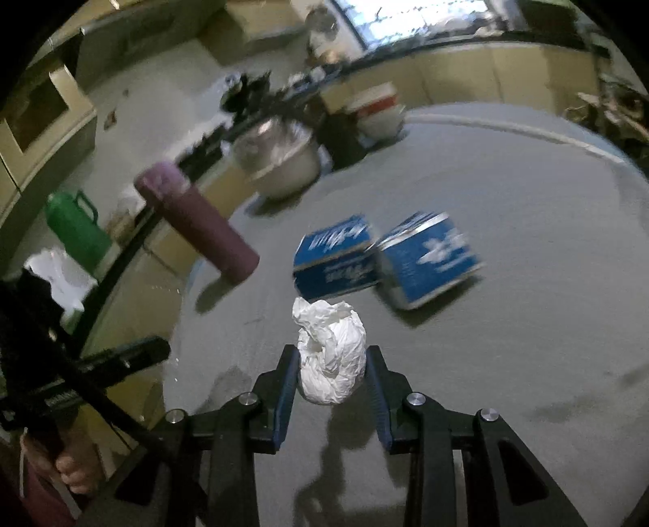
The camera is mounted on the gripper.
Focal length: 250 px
(1) Camera distance of the crumpled tissue seen at <333, 357>? Give it in centimeters.
Solution: 10.4cm.
(2) Pixel <169, 287> is how far from the camera? Give it in centimeters.
Solution: 54.7cm.
(3) Pixel <372, 458> — depth? Give it in centimeters.
Solution: 14.3cm.
(4) Estimate the distance between the camera and pixel <465, 345>. Give it in centimeters.
Solution: 16.0cm.
(5) How far apart, point to point, are pixel <465, 345> and the crumpled tissue seen at <333, 357>? Give it in centimeters.
Solution: 11.4cm.
(6) the depth at pixel <448, 231>? Give it in centimeters.
Solution: 17.8cm.
